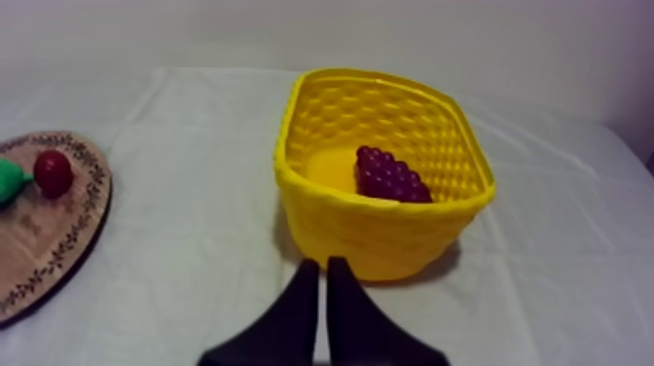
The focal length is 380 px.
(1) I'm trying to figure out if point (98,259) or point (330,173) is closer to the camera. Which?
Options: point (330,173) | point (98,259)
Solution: point (98,259)
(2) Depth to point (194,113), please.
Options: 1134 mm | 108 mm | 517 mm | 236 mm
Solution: 517 mm
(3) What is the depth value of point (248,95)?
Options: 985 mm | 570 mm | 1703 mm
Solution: 570 mm
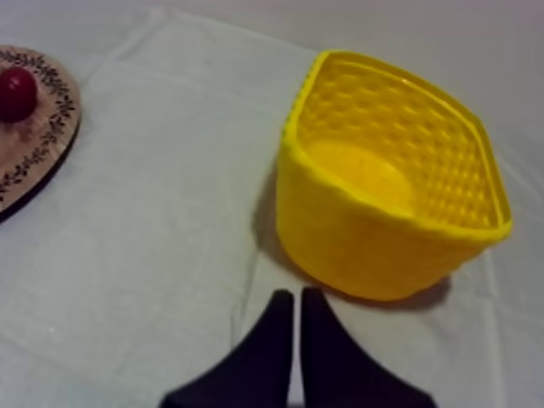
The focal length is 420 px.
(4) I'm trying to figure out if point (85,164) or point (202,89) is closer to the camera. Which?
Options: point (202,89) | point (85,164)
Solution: point (85,164)
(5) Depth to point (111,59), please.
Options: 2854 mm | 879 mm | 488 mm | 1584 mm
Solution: 488 mm
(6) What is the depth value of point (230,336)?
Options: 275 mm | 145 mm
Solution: 275 mm
